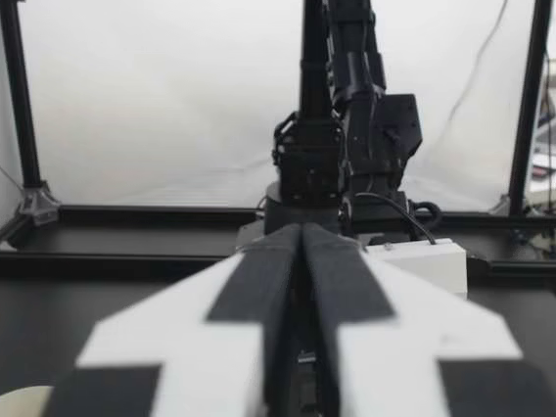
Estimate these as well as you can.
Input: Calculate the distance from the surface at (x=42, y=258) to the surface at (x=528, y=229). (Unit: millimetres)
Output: 604 millimetres.
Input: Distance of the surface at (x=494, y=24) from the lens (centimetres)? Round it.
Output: 84 centimetres.
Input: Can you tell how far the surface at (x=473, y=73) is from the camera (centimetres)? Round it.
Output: 86 centimetres.
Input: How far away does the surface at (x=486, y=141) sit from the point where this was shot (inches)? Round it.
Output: 35 inches.
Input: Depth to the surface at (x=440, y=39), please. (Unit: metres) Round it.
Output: 0.84 metres.
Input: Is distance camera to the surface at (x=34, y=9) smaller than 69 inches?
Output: Yes.
